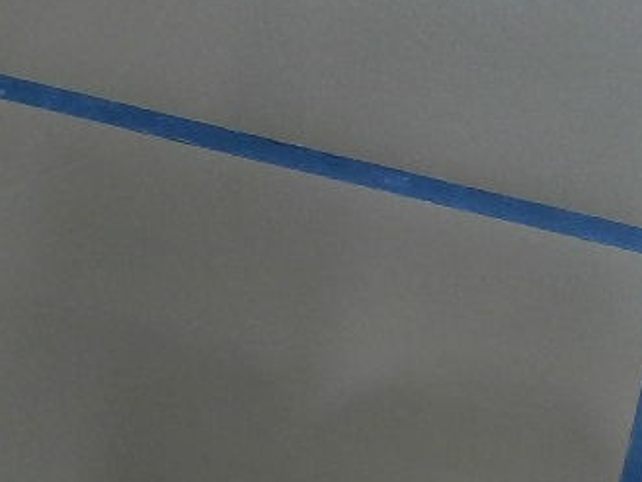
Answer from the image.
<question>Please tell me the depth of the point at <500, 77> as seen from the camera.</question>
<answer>37cm</answer>
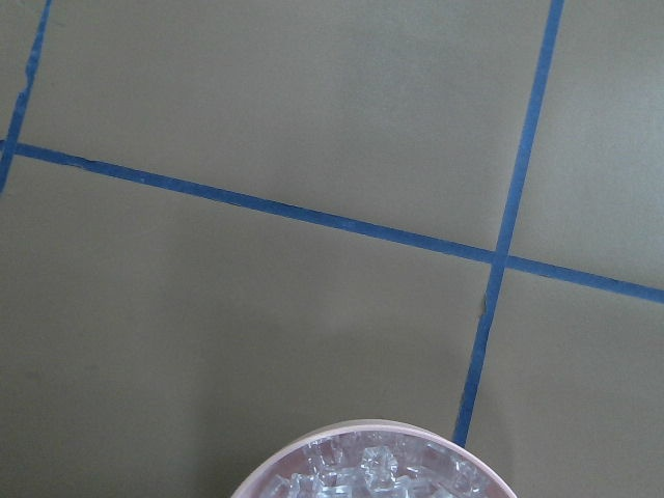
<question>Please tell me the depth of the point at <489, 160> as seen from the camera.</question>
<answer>38cm</answer>
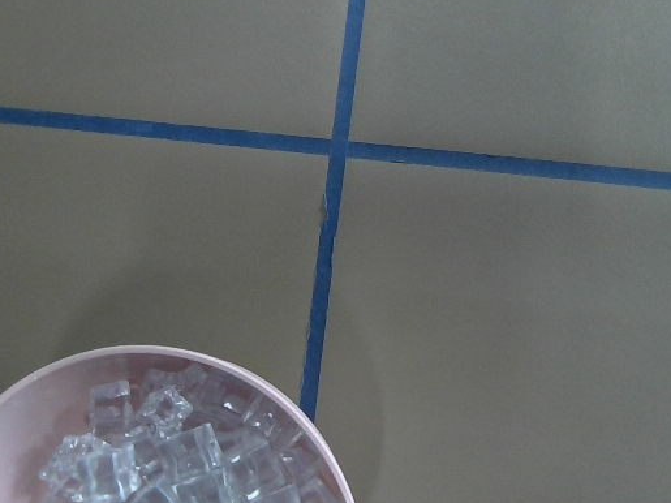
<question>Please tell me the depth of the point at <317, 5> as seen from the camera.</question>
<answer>37cm</answer>
